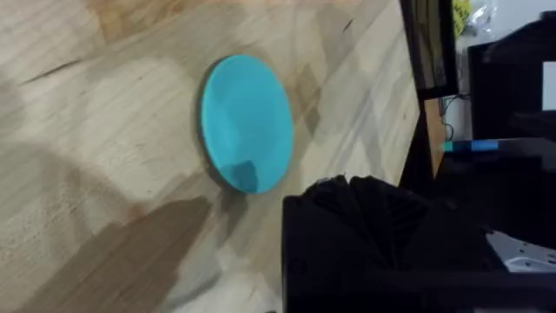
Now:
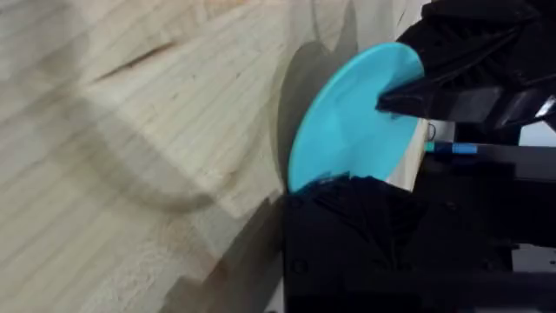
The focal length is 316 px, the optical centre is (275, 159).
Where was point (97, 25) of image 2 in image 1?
[22, 53]
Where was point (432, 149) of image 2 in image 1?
[450, 148]
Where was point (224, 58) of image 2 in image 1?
[126, 67]
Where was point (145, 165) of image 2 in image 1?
[62, 133]
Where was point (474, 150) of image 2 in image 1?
[495, 146]
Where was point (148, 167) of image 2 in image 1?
[65, 135]
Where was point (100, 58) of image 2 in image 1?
[25, 71]
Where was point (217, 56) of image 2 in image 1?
[119, 66]
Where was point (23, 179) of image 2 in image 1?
out of view
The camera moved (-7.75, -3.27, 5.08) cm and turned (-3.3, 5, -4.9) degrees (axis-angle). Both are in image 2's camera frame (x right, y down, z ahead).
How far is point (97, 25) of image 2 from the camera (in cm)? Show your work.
Same point in image 1: (22, 53)
Lens distortion: small
Corrected for the turn = (22, 53) rotated by (3.3, -5, 4.9) degrees = (-22, -2)
Parallax in x = -22 − 97 = -119 px
Pixels from centre = -22 − 275 = -297 px
Depth = (focal length × move right − pixels from centre × move ahead) / parallax = (316 × (-7.75) − (-297) × 5.08) / (-119) = (-2449 − (-1508.76)) / (-119) = -940.24 / (-119) = 7.9 cm
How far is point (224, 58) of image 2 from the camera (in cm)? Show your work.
Same point in image 1: (126, 67)
Lens distortion: small
Corrected for the turn = (126, 67) rotated by (3.3, -5, 4.9) degrees = (97, 28)
Parallax in x = 97 − 224 = -127 px
Pixels from centre = 97 − 275 = -178 px
Depth = (focal length × move right − pixels from centre × move ahead) / parallax = (316 × (-7.75) − (-178) × 5.08) / (-127) = (-2449 − (-904.24)) / (-127) = -1544.76 / (-127) = 12.2 cm
